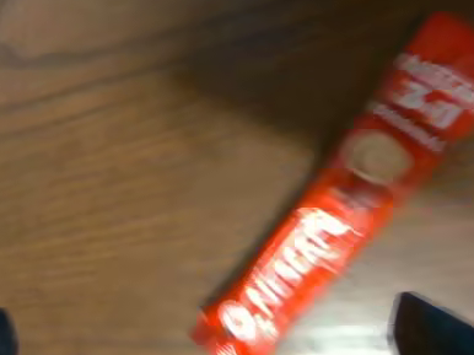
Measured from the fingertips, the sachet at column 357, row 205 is 88 mm away.
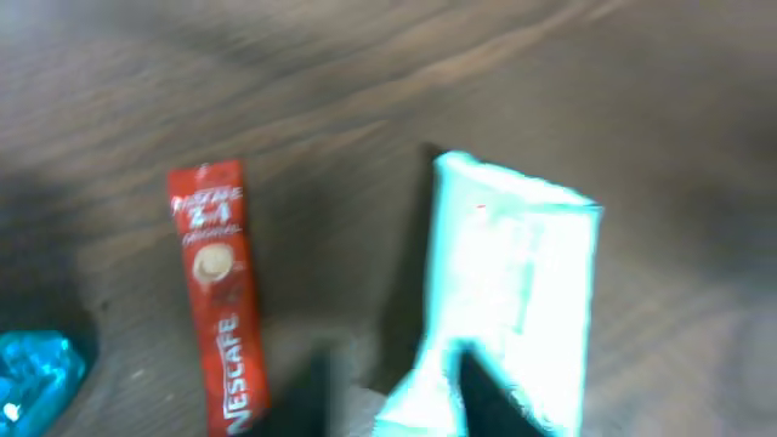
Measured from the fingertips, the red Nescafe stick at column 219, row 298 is 110 mm away.
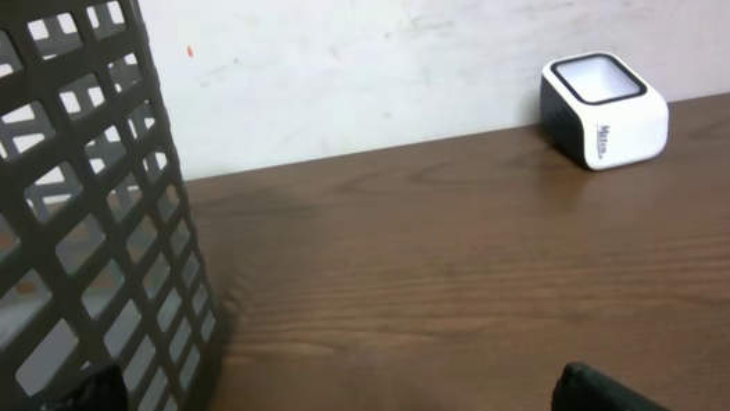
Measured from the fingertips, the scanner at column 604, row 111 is 438 mm away.
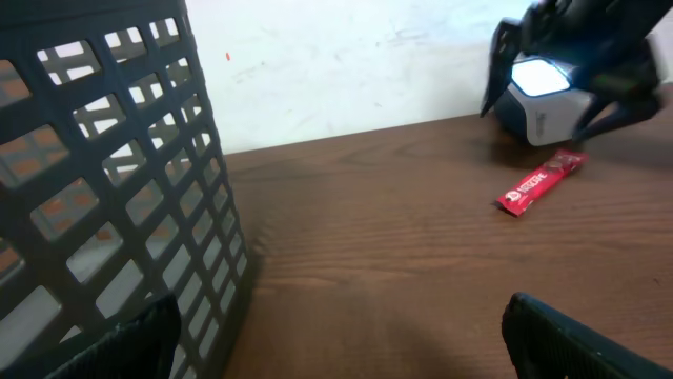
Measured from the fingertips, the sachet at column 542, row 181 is 365 mm away.
